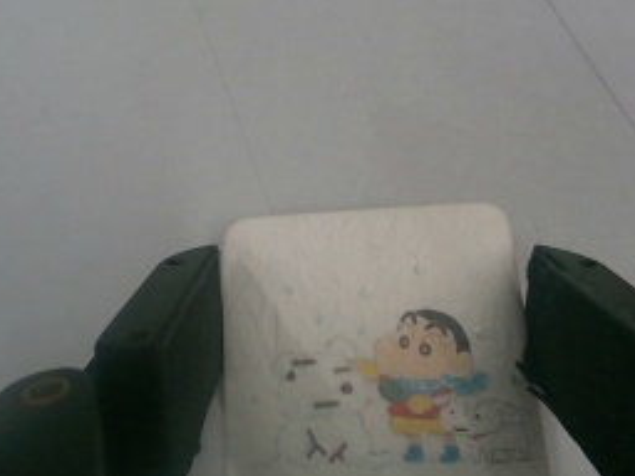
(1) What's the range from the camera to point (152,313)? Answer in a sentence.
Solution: From the viewpoint of this photo, point (152,313) is 74 millimeters away.
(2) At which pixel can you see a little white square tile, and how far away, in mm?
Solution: (378,355), 85 millimeters
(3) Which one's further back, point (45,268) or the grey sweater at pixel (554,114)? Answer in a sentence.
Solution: I don't see any grey sweater in this image.
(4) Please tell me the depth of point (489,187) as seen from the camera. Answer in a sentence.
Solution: Point (489,187) is at a depth of 126 millimeters.
